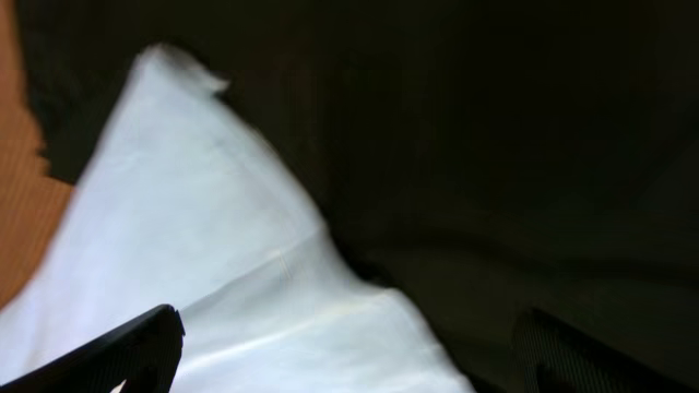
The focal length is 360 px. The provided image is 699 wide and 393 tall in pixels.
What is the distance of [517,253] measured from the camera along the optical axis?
0.605 feet

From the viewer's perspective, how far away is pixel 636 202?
160 mm

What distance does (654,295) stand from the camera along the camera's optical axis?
0.180 m

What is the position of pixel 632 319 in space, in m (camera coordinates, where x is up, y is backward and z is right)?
(-0.067, -0.188, 0.154)

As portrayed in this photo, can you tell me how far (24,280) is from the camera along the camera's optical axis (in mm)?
279

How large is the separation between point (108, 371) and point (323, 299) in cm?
16.7

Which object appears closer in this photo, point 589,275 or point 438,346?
point 589,275

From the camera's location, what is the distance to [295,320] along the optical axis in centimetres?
24.1

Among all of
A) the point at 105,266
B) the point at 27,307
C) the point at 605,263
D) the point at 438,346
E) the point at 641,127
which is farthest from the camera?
the point at 27,307

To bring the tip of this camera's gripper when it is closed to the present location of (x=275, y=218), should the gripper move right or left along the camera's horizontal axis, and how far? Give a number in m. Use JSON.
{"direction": "left", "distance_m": 0.041}

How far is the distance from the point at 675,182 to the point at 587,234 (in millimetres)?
40

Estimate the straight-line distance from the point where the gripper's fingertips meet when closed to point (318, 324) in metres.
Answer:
0.155

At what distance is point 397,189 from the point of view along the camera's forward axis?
0.182m

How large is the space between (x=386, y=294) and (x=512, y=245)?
78 millimetres

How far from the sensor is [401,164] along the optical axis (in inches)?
6.86

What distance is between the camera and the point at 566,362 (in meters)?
0.073

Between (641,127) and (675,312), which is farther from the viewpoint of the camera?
(675,312)

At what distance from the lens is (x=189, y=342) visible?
0.275m

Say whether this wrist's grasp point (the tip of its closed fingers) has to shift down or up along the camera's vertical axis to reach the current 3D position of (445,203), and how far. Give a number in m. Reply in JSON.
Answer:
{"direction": "up", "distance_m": 0.031}

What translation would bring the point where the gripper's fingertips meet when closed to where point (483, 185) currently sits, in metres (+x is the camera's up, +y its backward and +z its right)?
(0.040, -0.075, 0.066)

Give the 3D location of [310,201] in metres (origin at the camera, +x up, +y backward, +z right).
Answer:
(-0.003, -0.195, -0.020)

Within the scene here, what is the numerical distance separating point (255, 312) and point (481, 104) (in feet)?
0.641

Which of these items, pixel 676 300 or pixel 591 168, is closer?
pixel 591 168

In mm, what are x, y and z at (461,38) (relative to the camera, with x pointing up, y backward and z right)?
(64, -144, 47)

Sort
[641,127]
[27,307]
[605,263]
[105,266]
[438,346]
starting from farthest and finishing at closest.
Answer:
[27,307] > [105,266] > [438,346] > [605,263] > [641,127]

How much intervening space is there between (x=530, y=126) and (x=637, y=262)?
93mm

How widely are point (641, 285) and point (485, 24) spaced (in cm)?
15.4
